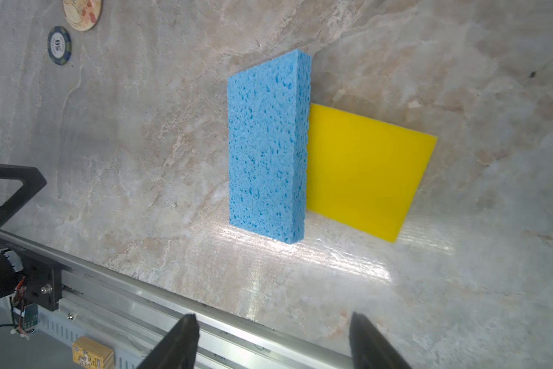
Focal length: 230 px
A bar sliding in from the right side of the image would reach which one last, the light blue sponge at <268, 91> or the poker chip at <57, 37>?
the poker chip

Camera's-eye view: which sideways move, left or right, would risk hitting the poker chip at <57, 37>?
left

Does moving the yellow sponge at <368, 158> a short way to the right in the image take it farther from the light blue sponge at <268, 91>?
yes

Subtracting the camera distance of the light blue sponge at <268, 91> from that of the poker chip at <57, 37>, is the result negative or positive?
positive

Dragging both straight at the camera, does the poker chip at <57, 37> reach it after the yellow sponge at <368, 158>?
yes

